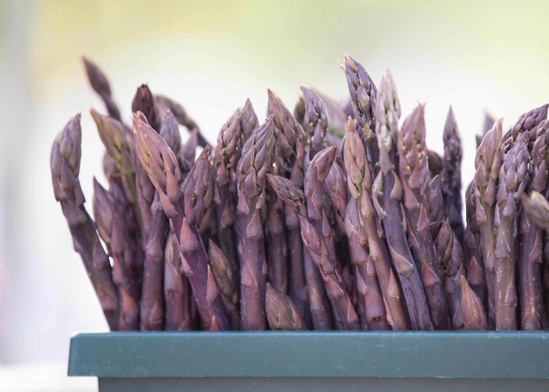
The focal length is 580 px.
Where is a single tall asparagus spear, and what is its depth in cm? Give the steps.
Position in the image: (394, 203)
Edge pixels: (385, 71), (414, 328)
Size in pixels = sqrt((414 - 385)^2 + (328 - 71)^2) = 259 px
Physical size: about 15.0 cm
Depth = focal length * physical size / size in pixels = 580 * 15.0 / 259 = 33.6 cm
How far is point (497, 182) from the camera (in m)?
0.343
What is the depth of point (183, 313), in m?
0.387
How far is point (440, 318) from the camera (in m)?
0.347
